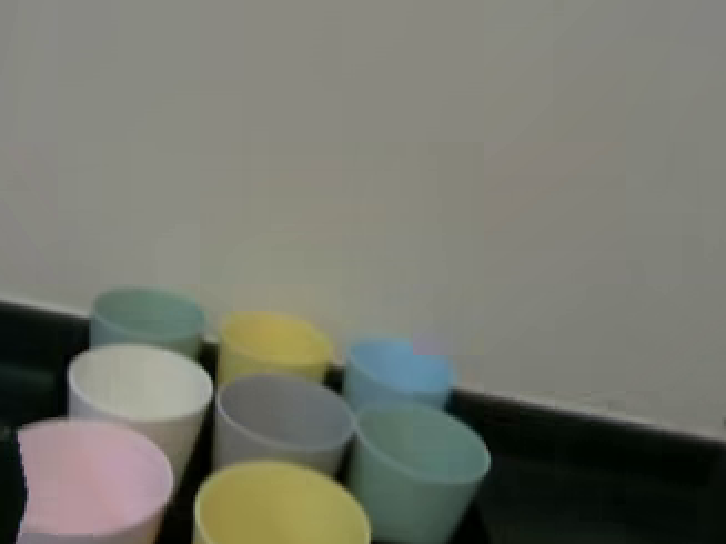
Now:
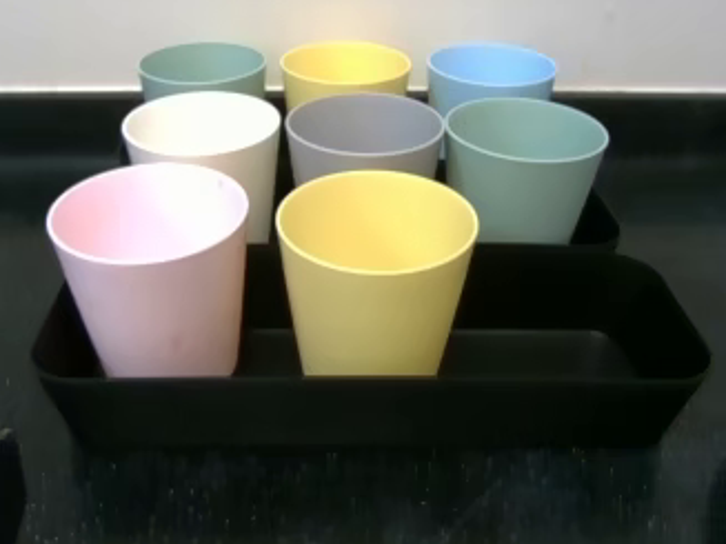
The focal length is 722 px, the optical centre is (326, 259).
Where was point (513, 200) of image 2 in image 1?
[404, 504]
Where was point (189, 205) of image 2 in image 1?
[121, 476]
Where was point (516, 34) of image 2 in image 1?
[426, 336]
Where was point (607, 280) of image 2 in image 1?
out of view
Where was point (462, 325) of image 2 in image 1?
out of view
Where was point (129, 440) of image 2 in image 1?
out of view
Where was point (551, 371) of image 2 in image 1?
out of view
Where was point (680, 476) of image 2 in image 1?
out of view
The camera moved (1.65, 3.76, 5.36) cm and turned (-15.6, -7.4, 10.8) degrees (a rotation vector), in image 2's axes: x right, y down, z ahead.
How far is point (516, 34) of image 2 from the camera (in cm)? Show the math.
Same point in image 1: (426, 336)
Lens distortion: small
With the camera's turn undone = (426, 336) rotated by (15.6, 7.4, -10.8) degrees = (519, 108)
Shift in y = 108 - 34 = 74 px
Pixels from centre = 108 - 259 = -151 px
Depth = (focal length * move down - pixels from centre * move ahead) / shift = (722 * 3.76 - (-151) * 5.36) / 74 = (2714.72 - (-809.36)) / 74 = 3524.08 / 74 = 47.6 cm
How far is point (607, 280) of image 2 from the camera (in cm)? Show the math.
Same point in image 1: out of view, so can't triangulate
Depth ≈ 33.2 cm
